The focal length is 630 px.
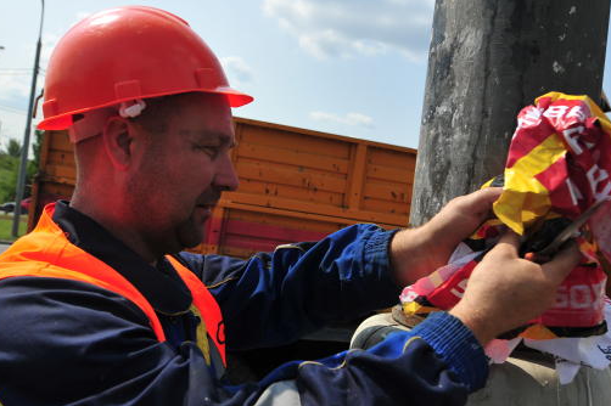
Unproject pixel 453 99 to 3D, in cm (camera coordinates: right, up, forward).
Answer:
(43, 30, 182)

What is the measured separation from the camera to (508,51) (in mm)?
1708

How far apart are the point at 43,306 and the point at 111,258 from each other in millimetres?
312

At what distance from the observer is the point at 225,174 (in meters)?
1.50

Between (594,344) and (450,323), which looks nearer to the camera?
(450,323)

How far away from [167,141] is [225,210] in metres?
4.02

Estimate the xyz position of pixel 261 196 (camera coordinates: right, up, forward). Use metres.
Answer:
(-0.39, 0.06, 5.53)

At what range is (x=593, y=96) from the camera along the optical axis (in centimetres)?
178

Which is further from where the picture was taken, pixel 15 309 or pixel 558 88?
pixel 558 88

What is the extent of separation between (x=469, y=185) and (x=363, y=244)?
13.7 inches

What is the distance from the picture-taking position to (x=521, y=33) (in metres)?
1.70

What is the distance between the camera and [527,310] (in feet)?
3.79

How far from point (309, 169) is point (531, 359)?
4099 millimetres

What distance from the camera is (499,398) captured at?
1.57 meters

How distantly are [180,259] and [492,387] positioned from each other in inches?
41.1

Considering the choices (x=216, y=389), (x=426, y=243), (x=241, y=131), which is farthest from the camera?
(x=241, y=131)

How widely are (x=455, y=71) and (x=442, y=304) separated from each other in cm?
73

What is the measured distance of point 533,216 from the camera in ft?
3.97

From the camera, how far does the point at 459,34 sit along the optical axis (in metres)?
1.81

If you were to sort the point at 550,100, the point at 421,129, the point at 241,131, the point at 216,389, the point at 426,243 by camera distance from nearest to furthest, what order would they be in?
1. the point at 216,389
2. the point at 550,100
3. the point at 426,243
4. the point at 421,129
5. the point at 241,131

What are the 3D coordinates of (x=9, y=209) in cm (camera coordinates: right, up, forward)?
(-1976, -45, 4155)

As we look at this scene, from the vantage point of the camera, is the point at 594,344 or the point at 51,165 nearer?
the point at 594,344

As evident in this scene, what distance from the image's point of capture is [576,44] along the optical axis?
5.63 feet
